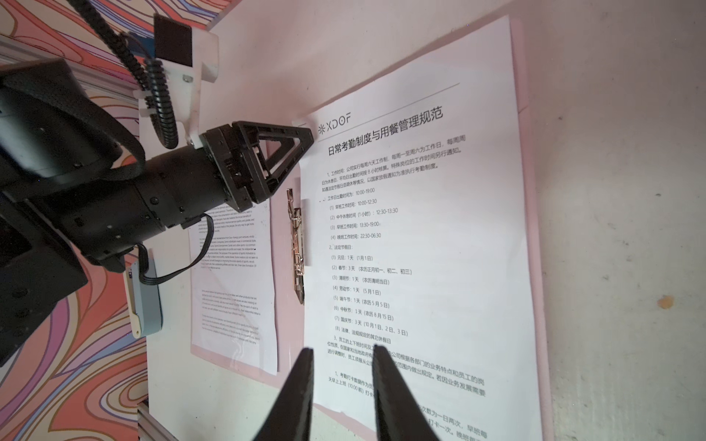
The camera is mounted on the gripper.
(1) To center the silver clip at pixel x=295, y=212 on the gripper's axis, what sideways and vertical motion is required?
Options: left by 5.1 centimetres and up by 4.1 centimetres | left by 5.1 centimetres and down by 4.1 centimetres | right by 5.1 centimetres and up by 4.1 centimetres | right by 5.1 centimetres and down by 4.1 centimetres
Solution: left by 5.1 centimetres and down by 4.1 centimetres
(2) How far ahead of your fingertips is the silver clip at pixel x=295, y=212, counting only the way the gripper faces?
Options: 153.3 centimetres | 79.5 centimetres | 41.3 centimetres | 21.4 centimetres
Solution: 21.4 centimetres
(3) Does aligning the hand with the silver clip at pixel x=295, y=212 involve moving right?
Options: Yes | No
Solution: No
